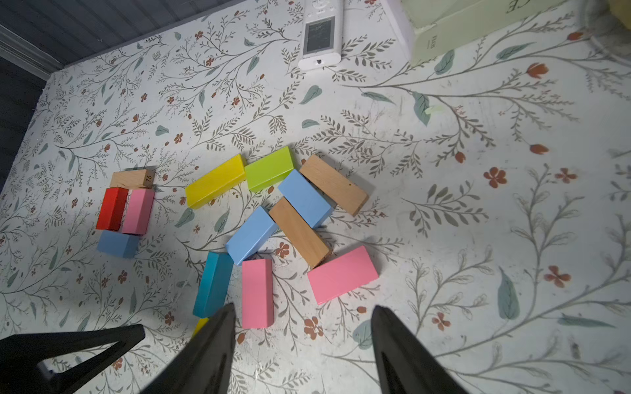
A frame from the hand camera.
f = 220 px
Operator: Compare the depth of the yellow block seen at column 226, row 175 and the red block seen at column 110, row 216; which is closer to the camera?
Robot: yellow block
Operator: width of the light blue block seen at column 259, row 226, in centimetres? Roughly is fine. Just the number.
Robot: 3
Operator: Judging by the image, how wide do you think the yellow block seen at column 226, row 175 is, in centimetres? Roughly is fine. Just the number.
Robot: 3
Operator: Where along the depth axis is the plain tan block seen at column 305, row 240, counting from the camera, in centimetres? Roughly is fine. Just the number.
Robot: 23
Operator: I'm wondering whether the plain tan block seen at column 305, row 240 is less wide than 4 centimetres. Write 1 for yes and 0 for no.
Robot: 1
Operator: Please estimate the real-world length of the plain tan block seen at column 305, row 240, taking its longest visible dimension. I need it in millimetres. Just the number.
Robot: 75
